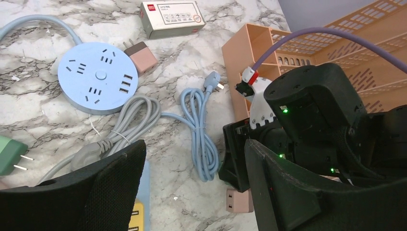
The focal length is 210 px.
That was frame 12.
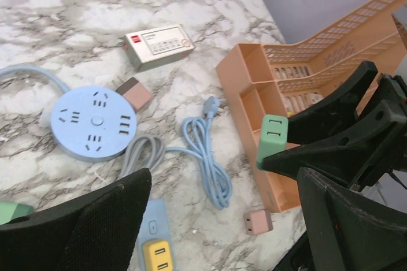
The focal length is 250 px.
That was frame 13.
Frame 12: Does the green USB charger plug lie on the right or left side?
left
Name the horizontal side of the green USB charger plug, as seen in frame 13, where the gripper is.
left
